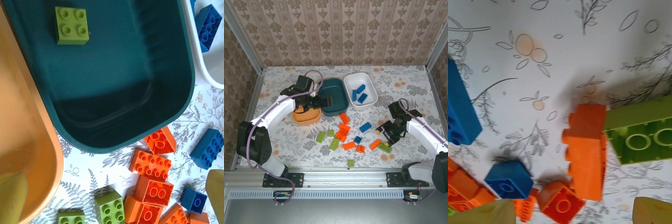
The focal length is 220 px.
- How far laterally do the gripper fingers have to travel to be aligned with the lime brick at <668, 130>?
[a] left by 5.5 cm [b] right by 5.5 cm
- [b] right by 5.5 cm
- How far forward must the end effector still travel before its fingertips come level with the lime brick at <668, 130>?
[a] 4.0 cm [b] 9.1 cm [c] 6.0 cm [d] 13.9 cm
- [a] 4.0 cm
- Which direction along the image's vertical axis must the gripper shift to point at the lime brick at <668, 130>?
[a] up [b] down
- [a] up
